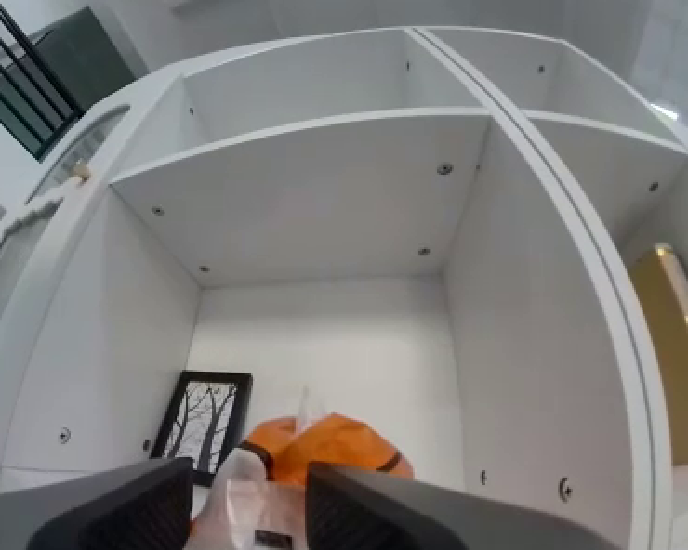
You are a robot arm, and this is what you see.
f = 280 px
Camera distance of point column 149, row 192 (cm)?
approx. 25.7 centimeters

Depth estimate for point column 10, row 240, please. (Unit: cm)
approx. 21.2 centimeters

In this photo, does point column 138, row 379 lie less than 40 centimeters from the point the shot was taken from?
yep

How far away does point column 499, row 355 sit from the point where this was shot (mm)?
approx. 246 millimeters

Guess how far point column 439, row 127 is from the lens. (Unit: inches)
approx. 9.5 inches

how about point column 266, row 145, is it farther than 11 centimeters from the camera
yep

